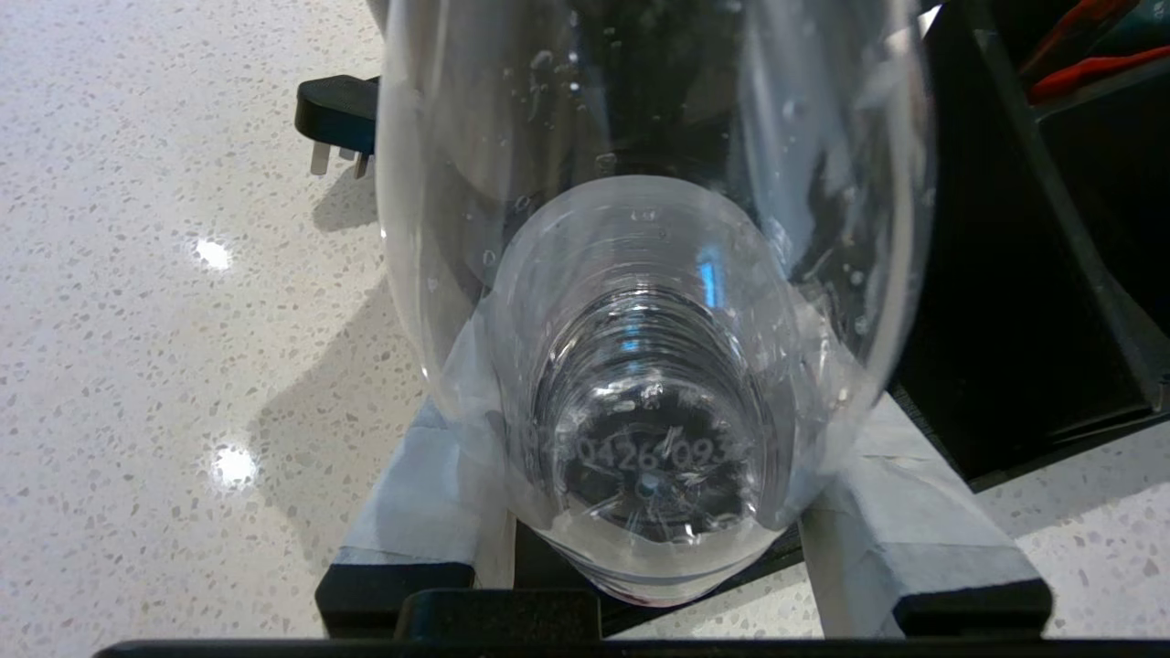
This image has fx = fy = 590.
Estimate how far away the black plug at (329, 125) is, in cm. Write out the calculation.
Actual span ≈ 3.0 cm
Opposite edges: (295, 123), (375, 128)
Span in the image = √((375 − 295)² + (128 − 123)²) = 80 px
Distance = focal length × actual span / span in the image = 590 × 3.0 / 80 = 22.1 cm
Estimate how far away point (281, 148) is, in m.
0.282
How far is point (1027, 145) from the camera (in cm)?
15.3
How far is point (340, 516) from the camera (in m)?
0.218
